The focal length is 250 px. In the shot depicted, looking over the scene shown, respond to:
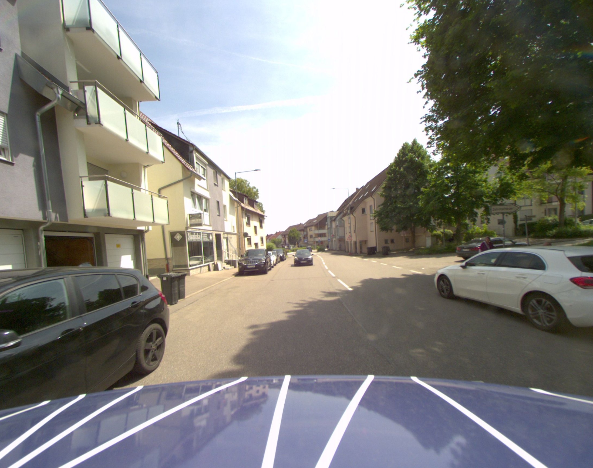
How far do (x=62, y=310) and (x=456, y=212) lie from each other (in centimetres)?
3058

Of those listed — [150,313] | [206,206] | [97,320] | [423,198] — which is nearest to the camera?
[97,320]

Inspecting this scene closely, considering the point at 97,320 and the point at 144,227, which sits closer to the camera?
the point at 97,320

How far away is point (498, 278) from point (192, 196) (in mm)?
16117

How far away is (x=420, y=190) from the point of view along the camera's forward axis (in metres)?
30.7

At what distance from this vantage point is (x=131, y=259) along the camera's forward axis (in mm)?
11234

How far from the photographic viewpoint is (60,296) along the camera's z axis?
2.19m

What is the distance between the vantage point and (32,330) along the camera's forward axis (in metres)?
2.17

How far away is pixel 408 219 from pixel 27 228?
33.5 meters

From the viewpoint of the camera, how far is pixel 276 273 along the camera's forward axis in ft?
57.7

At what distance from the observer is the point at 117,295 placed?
9.42ft

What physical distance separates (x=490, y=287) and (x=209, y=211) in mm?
17416

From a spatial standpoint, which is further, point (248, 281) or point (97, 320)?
point (248, 281)

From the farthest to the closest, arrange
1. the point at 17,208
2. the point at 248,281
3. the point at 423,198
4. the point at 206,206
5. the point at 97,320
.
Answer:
the point at 423,198 > the point at 206,206 > the point at 248,281 > the point at 17,208 > the point at 97,320

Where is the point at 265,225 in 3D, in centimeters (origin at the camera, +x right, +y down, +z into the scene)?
(-528, -140, 4190)

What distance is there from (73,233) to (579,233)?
1517 inches

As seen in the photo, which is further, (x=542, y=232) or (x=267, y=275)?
(x=542, y=232)

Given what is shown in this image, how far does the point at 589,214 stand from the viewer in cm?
3230

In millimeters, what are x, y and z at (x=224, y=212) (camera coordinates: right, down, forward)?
(-6725, -1940, 22813)

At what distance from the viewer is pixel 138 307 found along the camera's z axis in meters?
3.11

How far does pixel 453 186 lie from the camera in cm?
2741

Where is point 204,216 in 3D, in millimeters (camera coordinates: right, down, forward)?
(-6669, -1226, 17650)

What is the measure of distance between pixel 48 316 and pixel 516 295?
22.3 ft
